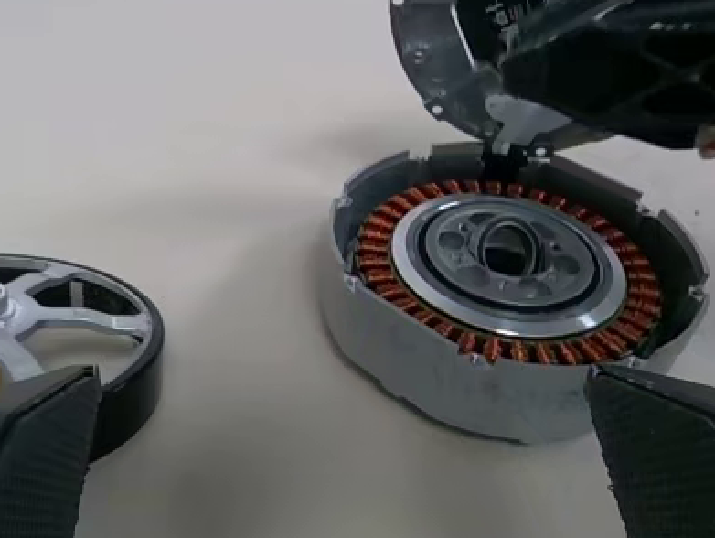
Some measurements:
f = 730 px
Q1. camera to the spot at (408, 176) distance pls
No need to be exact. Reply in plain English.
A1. Measured from the camera, the spot at (408, 176) is 22 cm away.

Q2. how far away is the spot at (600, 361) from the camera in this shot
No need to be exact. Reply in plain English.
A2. The estimated depth of the spot at (600, 361) from the camera is 17 cm.

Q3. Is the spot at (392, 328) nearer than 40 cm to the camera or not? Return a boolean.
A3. true

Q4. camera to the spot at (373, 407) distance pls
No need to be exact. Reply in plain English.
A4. In camera coordinates, the spot at (373, 407) has a depth of 17 cm.

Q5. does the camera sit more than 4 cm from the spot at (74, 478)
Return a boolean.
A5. true

